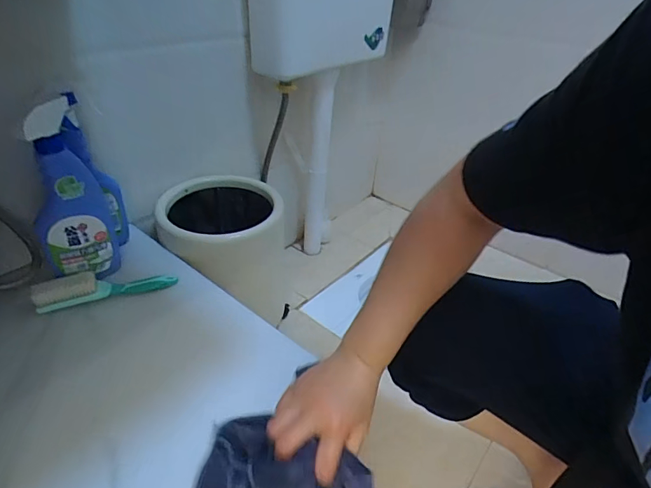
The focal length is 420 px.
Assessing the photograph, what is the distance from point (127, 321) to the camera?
23.15 inches

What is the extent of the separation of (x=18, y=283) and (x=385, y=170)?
1125 millimetres

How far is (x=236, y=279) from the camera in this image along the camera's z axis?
3.258 ft

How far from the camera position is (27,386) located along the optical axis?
50.5cm

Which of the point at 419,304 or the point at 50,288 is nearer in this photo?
the point at 419,304

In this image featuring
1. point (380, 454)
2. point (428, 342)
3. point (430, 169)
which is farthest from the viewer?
point (430, 169)

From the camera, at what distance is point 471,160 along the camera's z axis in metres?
0.37

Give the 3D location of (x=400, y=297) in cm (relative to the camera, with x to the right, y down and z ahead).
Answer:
(8.2, 5.9, 46.0)

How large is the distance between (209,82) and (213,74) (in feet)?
0.07

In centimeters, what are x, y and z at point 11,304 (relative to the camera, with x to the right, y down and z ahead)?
(-43.6, 8.4, 58.8)

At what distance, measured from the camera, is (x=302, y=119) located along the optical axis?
3.283 ft

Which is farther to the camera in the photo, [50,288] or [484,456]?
[484,456]

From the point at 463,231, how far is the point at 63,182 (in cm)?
52.0

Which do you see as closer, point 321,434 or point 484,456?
point 321,434

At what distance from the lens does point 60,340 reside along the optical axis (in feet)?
1.82

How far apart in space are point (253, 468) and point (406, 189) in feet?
4.21

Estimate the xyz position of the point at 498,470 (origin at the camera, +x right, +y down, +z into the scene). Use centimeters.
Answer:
(29.9, 39.1, 72.9)

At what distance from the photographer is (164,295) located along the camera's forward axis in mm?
636

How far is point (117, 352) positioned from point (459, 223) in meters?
0.44

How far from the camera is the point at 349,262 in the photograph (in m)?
1.26

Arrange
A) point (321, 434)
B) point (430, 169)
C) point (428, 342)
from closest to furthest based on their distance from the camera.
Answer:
point (321, 434)
point (428, 342)
point (430, 169)

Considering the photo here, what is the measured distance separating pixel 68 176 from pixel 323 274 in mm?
709

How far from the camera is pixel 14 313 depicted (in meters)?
0.58
